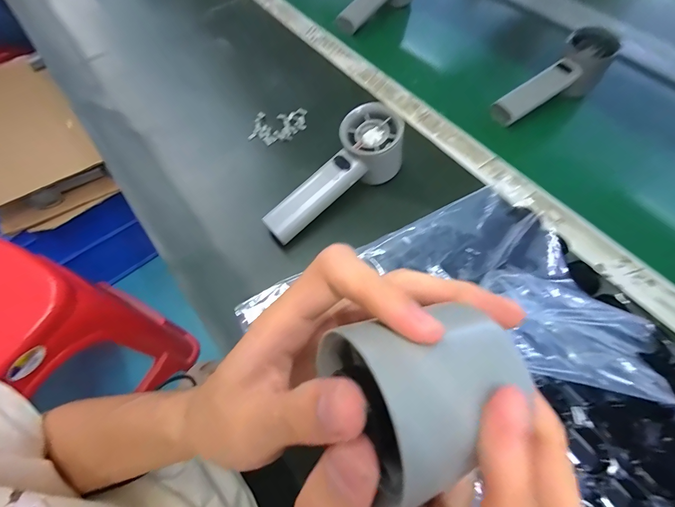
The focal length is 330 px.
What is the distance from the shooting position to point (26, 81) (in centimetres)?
96.6

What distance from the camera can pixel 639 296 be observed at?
28.7 cm

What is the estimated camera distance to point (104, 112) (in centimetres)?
39.8

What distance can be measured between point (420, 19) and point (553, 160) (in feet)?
2.10

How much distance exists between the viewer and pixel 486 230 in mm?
302

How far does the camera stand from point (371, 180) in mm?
341

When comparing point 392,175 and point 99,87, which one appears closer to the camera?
point 392,175

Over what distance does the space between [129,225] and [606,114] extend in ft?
3.56

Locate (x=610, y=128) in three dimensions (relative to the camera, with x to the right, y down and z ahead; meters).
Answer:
(0.352, -0.161, 0.427)

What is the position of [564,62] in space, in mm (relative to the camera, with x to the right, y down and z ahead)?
(271, -228, 395)

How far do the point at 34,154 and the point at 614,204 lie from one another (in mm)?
1544

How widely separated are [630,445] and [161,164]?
47.5 cm

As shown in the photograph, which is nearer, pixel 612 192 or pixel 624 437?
pixel 624 437

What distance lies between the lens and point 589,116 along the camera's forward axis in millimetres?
435

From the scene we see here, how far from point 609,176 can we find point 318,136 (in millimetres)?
387

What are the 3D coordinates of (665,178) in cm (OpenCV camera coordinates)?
(40.0, -9.1, 40.3)

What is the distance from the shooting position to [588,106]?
1.417 ft

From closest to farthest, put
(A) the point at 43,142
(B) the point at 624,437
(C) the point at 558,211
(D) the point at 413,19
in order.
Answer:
(B) the point at 624,437 < (C) the point at 558,211 < (D) the point at 413,19 < (A) the point at 43,142

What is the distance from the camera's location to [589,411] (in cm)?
23.9

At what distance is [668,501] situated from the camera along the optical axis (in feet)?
0.70

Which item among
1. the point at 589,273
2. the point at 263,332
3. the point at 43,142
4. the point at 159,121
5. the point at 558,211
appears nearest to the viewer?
the point at 263,332

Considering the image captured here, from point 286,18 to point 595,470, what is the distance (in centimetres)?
61.5

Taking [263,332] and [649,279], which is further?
[649,279]
